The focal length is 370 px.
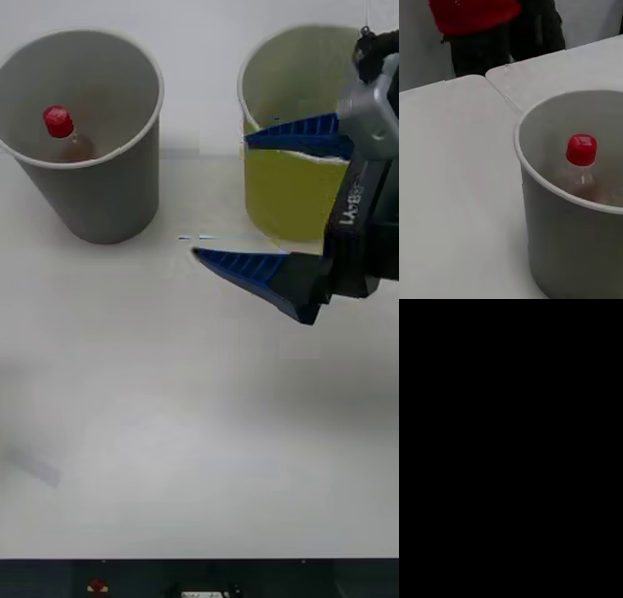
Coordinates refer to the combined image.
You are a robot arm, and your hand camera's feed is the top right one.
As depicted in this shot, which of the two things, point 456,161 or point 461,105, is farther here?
point 461,105

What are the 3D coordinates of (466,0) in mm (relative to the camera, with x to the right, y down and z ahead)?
(-147, -480, 1233)

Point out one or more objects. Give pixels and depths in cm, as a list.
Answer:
- gray bin (593, 254): 37.2 cm
- bottle (581, 162): 42.5 cm

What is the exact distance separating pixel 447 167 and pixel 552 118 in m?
0.29

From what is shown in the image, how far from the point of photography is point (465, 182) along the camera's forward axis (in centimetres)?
66.1

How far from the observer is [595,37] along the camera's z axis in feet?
7.09

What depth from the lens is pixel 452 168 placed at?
0.69 metres

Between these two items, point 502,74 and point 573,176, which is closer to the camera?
point 573,176

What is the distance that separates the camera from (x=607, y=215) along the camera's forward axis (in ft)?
1.05

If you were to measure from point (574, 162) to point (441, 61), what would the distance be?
150.2 cm

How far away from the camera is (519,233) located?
1.876ft

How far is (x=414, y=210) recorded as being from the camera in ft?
2.00

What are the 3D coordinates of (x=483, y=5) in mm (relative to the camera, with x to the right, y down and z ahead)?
(-91, -473, 1258)

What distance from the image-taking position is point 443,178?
67.0 cm

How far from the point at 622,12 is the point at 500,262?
1.94m

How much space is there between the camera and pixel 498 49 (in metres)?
1.36

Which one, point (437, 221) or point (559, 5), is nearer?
point (437, 221)

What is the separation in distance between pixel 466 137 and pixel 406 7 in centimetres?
107.4
